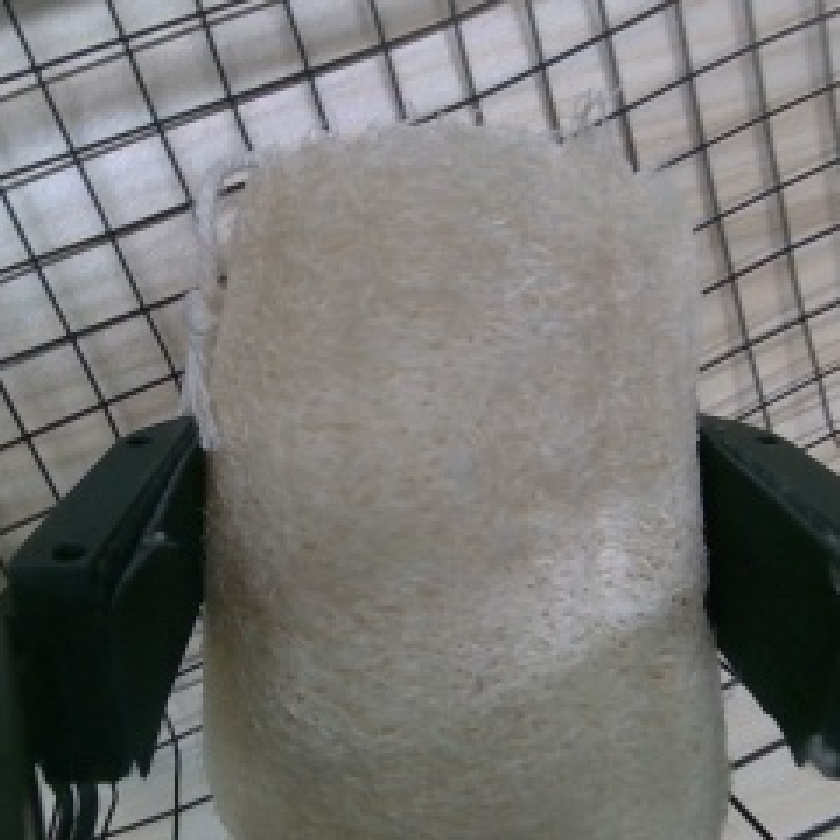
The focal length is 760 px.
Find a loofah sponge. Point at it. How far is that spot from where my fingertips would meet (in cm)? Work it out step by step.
Where the fingertips would meet: pixel (436, 470), depth ≈ 11.4 cm
Loofah sponge: pixel (467, 691), depth ≈ 7.6 cm
Forward = object depth − fingertip depth = 7.6 − 11.4 = -3.8 cm
Right of the fingertips ≈ 0.0 cm
Down from the fingertips ≈ 2.0 cm
Distance = √(forward² + right² + down²) = √((-3.8)² + 0.0² + 2.0²) = 4.3 cm
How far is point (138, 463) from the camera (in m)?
0.08
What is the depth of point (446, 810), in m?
0.08
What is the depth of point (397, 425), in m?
0.08
